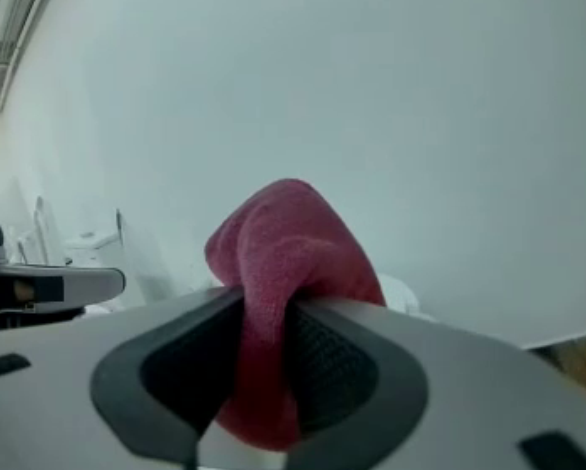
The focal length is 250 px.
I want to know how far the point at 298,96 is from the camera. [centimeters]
62.4 cm
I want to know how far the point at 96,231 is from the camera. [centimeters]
92.4 cm
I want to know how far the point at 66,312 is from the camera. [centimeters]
14.5 cm
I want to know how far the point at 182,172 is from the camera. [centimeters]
91.7 cm
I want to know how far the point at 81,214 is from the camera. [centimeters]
143.4 cm
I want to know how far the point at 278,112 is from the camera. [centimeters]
66.5 cm
